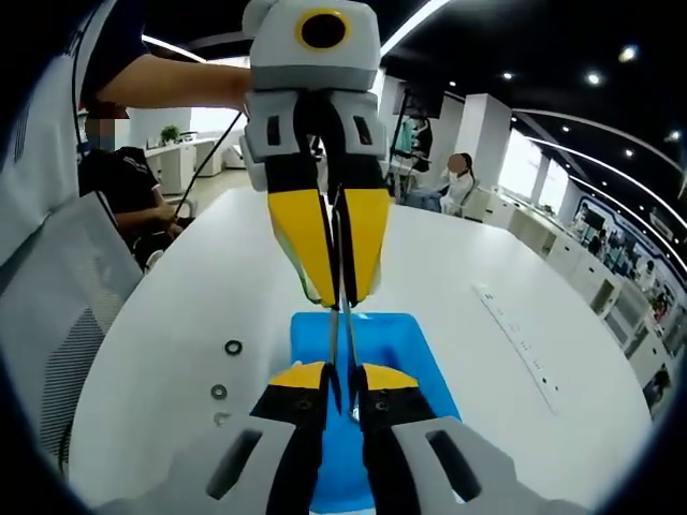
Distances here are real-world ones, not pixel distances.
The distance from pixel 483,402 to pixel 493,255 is 48.7 cm.
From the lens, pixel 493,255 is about 55.3 cm away.
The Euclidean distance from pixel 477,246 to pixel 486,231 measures 24.3 cm.
